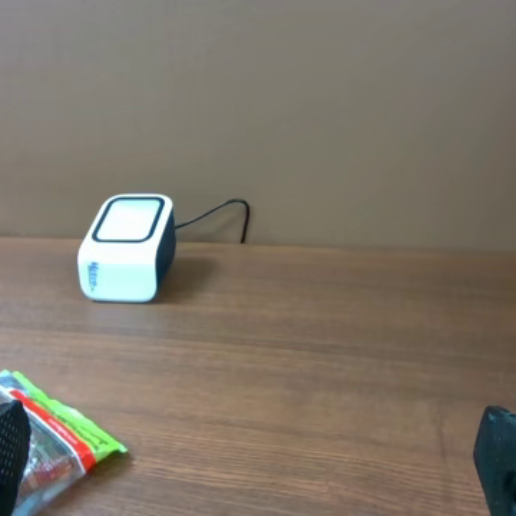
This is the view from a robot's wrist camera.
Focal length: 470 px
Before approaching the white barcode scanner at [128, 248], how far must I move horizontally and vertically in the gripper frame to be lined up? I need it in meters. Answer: The alignment correction needed for the white barcode scanner at [128, 248] in gripper coordinates is 0.135 m left and 0.128 m down.
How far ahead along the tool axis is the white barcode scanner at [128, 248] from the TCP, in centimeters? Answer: The white barcode scanner at [128, 248] is 38.3 cm ahead.
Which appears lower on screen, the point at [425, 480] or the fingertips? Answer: The point at [425, 480] is lower in the frame.
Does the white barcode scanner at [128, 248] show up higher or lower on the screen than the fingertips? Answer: In the picture, the white barcode scanner at [128, 248] appears higher than the fingertips.
